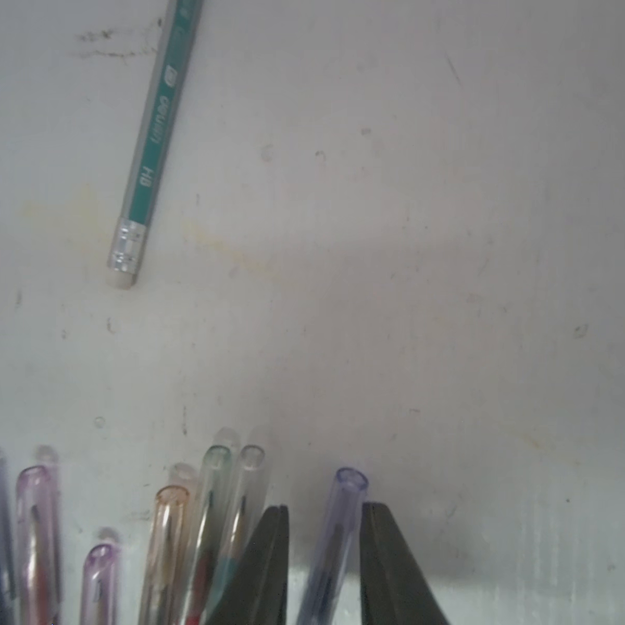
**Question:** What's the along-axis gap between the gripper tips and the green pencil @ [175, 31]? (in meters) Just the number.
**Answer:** 0.07

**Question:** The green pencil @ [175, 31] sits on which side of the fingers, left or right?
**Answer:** left

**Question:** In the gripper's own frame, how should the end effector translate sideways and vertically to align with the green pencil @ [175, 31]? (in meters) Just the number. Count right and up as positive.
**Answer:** (-0.04, 0.12)

